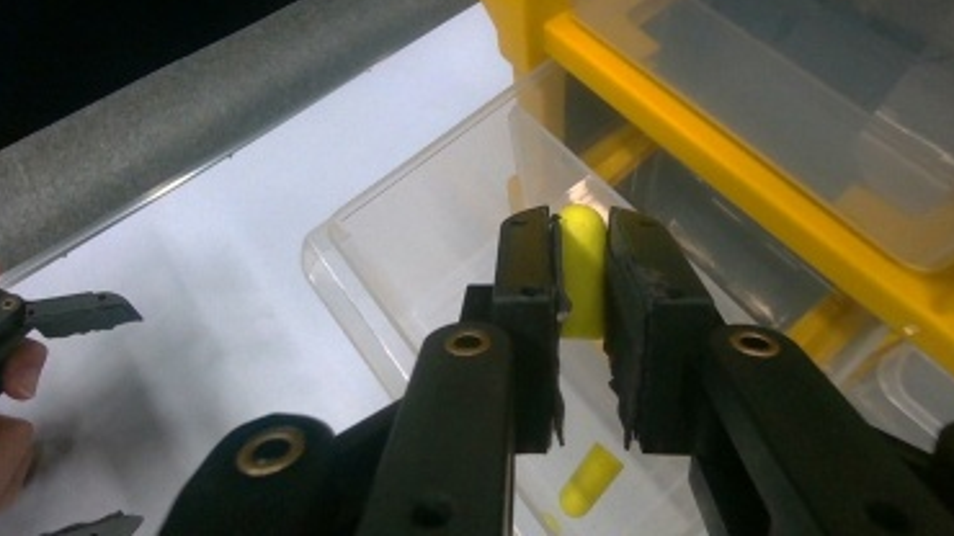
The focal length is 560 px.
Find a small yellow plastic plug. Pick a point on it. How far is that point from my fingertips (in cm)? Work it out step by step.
Where the fingertips would meet: at (566, 258), depth ≈ 11.2 cm
Small yellow plastic plug: at (581, 266), depth ≈ 10.2 cm
Forward = object depth - fingertip depth = 10.2 - 11.2 = -1.0 cm
Right of the fingertips ≈ 0.2 cm
Down from the fingertips ≈ 0.1 cm
Distance = √(forward² + right² + down²) = √((-1.0)² + 0.2² + 0.1²) = 1.0 cm
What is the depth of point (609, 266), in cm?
9.6
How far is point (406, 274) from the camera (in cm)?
20.9
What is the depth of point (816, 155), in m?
0.122
